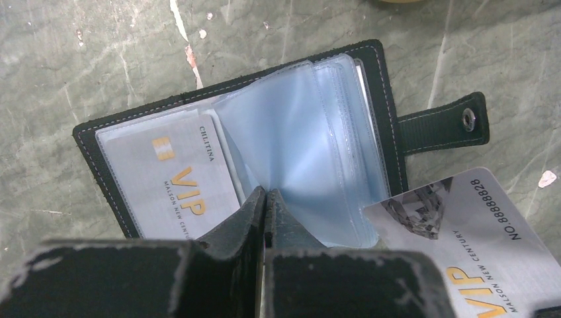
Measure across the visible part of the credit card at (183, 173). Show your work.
Actual size ~ 5.9 cm
Edges: (122, 193), (225, 161)
Size in the image = sqrt((225 - 122)**2 + (193 - 161)**2) = 108 px
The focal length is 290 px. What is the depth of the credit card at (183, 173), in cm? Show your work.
Depth = focal length * actual size / size in the image = 290 * 5.9 / 108 = 15.8 cm
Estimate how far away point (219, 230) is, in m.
0.091
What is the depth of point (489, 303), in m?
0.111
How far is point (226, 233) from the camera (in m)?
0.087
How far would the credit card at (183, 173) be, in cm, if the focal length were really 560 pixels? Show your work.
Depth = focal length * actual size / size in the image = 560 * 5.9 / 108 = 30.6 cm
